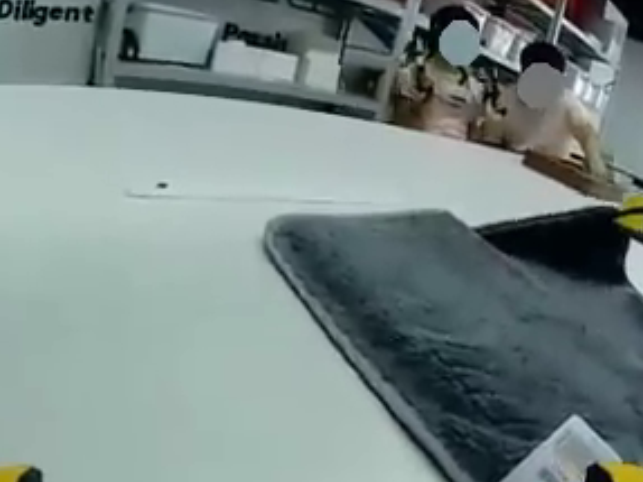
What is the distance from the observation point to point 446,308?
0.270 metres

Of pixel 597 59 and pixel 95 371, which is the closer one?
pixel 95 371

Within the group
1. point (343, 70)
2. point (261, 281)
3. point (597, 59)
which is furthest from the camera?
point (597, 59)

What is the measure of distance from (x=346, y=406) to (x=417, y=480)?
46 millimetres

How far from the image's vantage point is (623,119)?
15.748ft

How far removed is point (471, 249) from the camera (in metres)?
0.366

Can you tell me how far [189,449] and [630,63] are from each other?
6479mm

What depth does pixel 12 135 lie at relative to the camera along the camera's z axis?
0.437m

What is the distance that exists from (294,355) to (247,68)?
227.6 centimetres

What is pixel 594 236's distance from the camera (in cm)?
42.8

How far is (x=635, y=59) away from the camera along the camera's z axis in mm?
4695

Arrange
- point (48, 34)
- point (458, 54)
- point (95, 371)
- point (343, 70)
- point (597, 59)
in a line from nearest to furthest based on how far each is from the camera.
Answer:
1. point (95, 371)
2. point (458, 54)
3. point (48, 34)
4. point (343, 70)
5. point (597, 59)

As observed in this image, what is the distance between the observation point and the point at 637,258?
64.8 cm

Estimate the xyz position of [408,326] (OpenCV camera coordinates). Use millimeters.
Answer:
(46, 44, 241)

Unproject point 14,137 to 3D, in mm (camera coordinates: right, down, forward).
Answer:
(-332, -117, 429)

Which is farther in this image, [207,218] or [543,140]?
[543,140]

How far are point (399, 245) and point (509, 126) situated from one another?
1751 millimetres

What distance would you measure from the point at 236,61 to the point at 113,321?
7.368 feet

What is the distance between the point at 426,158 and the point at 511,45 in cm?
277.6

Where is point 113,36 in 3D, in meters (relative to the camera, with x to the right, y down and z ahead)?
(-0.853, -0.855, 1.702)

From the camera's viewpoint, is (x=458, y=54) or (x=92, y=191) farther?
(x=458, y=54)

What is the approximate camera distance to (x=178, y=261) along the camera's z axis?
275 millimetres

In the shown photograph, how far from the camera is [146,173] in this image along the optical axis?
0.412m
